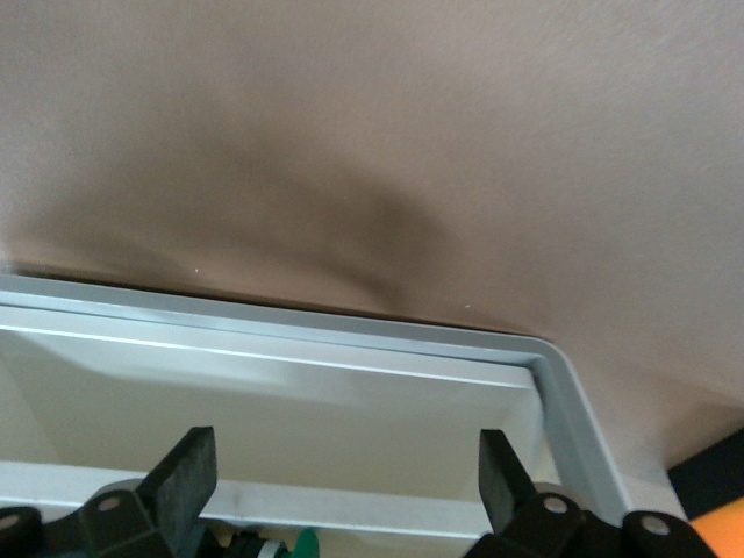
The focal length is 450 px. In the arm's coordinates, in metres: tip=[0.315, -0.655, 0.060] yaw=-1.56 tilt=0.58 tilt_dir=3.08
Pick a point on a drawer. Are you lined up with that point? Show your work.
Drawer: at (348, 384)
Spot straight below the gripper: (347, 454)
Gap right in the image ~ -0.005 m
Gap up in the image ~ -0.018 m (measured in the arm's xy plane; from this camera angle, the point appears above the landing spot)
Image right, in the arm's axes = (cos(yaw), sin(yaw)) = (cos(-1.56), sin(-1.56)) = (0.011, -1.000)
Image up, in the arm's axes = (-sin(yaw), cos(yaw)) = (1.000, 0.011)
Move = gap right * image right + gap up * image up = -0.005 * (0.011, -1.000) + (-0.018) * (1.000, 0.011) = (-0.018, 0.005) m
New position = tip + move = (0.315, -0.655) + (-0.018, 0.005) = (0.297, -0.650) m
Length of the move = sqrt((-0.018)**2 + 0.005**2) = 0.019 m
Lined up (within 0.02 m)? 0.019 < 0.02, so yes
